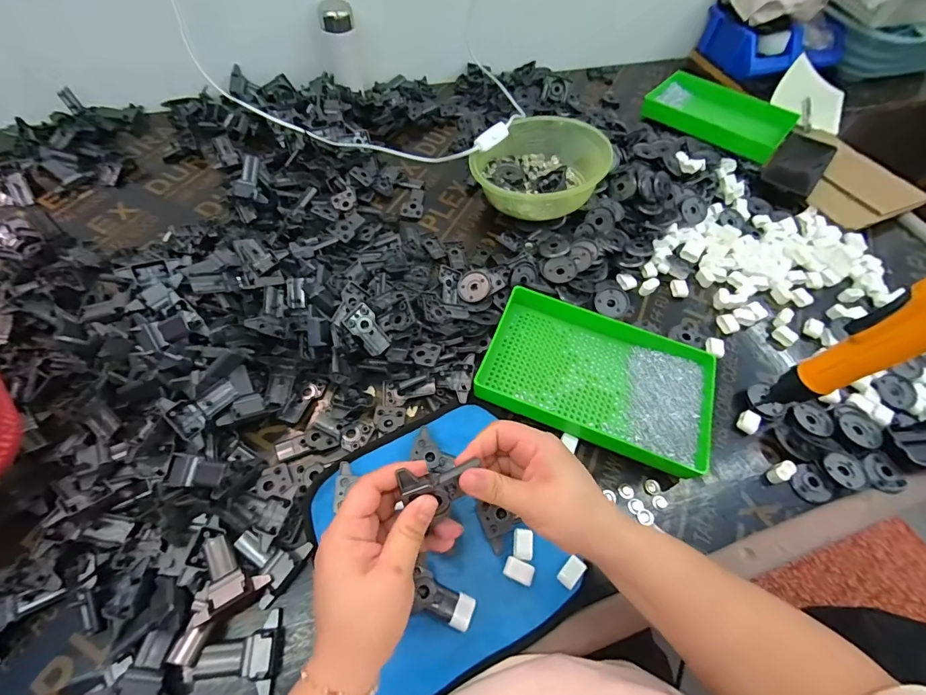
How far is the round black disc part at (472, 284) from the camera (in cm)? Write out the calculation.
Endpoints: (457, 286), (492, 286)
Physical size: about 4.6 cm
Size in the image = 492 - 457 = 35 px
Focal length: about 410 px
Depth = focal length * physical size / size in the image = 410 * 4.6 / 35 = 53.9 cm
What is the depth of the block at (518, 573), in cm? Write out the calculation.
Endpoints: (504, 564), (534, 578)
Physical size: about 2.9 cm
Size in the image = sqrt((534 - 504)^2 + (578 - 564)^2) = 33 px
Depth = focal length * physical size / size in the image = 410 * 2.9 / 33 = 36.0 cm
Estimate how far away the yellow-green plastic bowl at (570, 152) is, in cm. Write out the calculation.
Endpoints: (468, 164), (613, 164)
Physical size: about 21.4 cm
Size in the image = 613 - 468 = 145 px
Depth = focal length * physical size / size in the image = 410 * 21.4 / 145 = 60.5 cm
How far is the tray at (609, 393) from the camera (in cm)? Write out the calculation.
Endpoints: (491, 338), (712, 424)
Physical size: about 27.1 cm
Size in the image = sqrt((712 - 491)^2 + (424 - 338)^2) = 237 px
Depth = focal length * physical size / size in the image = 410 * 27.1 / 237 = 46.9 cm
